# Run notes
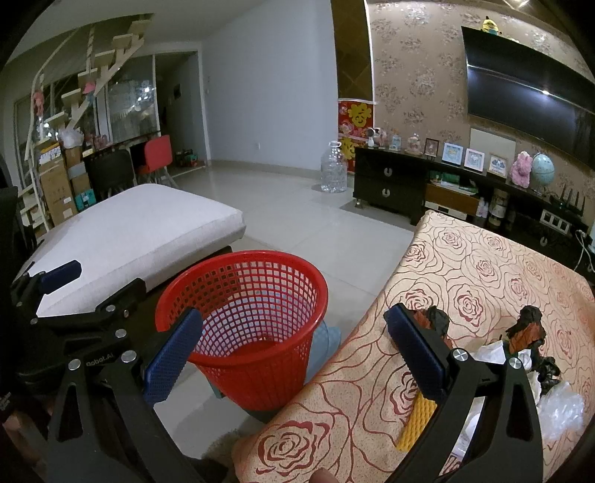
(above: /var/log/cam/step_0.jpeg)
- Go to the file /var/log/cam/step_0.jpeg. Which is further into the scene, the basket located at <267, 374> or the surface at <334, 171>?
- The surface at <334, 171>.
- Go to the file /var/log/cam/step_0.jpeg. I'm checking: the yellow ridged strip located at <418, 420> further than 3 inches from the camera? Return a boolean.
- True
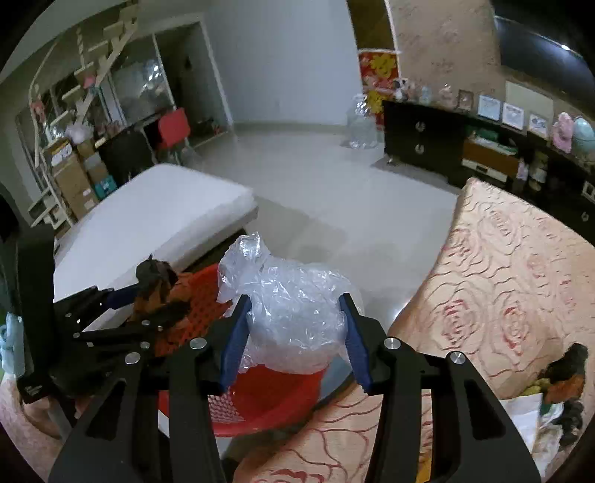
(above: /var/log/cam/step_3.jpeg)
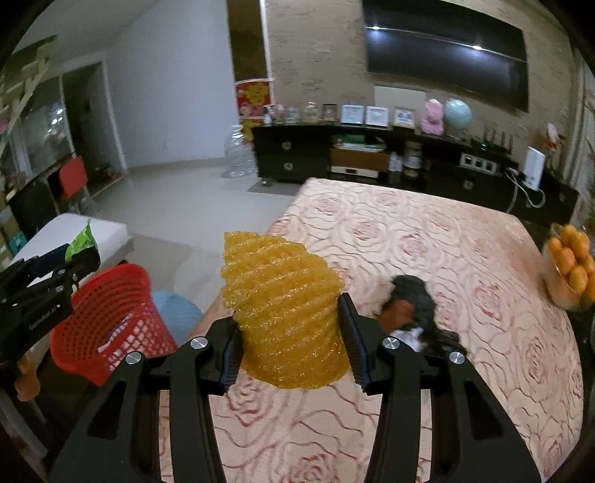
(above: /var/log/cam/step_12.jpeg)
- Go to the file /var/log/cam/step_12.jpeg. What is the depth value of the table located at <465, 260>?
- 13.1 inches.
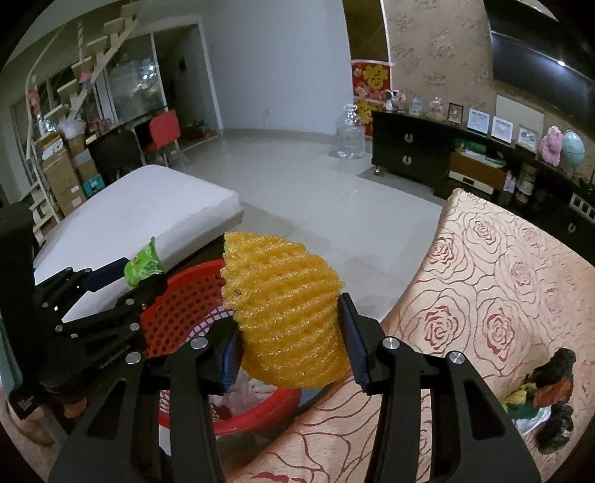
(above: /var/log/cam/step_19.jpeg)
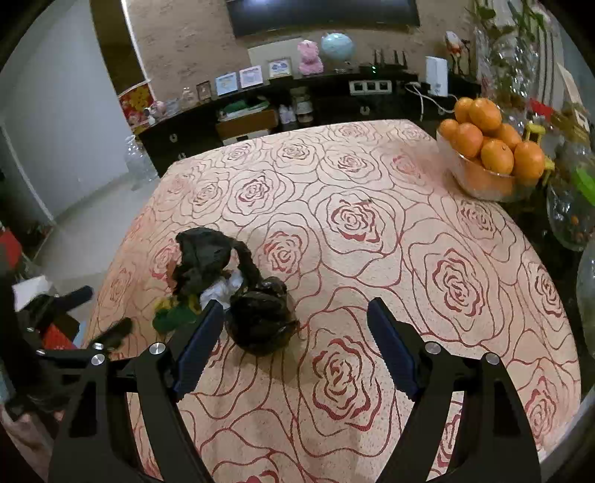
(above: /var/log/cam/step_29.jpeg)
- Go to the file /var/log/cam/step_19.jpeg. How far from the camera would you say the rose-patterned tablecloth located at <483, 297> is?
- 9.4 inches.
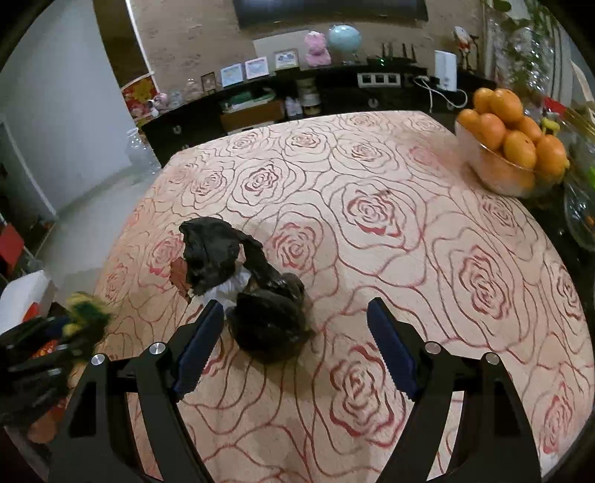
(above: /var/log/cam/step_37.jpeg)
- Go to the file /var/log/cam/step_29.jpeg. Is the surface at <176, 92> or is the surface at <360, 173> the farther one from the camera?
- The surface at <176, 92>.
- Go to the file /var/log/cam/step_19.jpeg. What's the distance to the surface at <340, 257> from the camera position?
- 35.5 inches.
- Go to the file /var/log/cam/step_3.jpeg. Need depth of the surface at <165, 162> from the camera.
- 84.9 inches.
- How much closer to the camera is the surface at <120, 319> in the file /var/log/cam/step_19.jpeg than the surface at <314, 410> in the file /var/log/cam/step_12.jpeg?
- 2.9 inches.
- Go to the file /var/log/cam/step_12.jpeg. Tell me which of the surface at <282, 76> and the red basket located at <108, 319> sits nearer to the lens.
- The red basket located at <108, 319>.
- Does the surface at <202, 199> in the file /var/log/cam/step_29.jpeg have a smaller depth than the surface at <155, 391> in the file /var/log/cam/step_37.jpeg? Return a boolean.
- False
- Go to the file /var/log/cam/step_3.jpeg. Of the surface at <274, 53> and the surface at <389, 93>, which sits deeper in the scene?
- The surface at <274, 53>.
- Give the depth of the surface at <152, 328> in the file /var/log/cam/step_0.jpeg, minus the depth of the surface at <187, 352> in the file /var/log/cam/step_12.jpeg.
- 16.5 inches.
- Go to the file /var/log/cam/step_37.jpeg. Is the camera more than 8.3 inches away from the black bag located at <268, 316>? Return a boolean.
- False
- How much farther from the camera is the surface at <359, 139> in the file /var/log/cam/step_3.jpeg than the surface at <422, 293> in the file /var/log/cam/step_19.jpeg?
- 53.2 inches.
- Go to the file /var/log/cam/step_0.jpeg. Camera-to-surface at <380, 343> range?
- 10.2 inches.
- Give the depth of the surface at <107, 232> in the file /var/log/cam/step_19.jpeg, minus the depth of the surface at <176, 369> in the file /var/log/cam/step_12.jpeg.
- 15.1 inches.
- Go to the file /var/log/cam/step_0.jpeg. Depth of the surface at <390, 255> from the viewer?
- 43.0 inches.
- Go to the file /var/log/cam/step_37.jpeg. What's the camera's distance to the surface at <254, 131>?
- 19.0 inches.
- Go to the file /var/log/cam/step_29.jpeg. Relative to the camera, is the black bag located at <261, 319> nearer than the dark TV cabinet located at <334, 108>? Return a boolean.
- True
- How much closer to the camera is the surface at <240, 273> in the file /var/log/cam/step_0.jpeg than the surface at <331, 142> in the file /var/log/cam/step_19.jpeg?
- 65.4 inches.
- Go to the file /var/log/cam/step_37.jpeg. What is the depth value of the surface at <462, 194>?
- 9.2 inches.
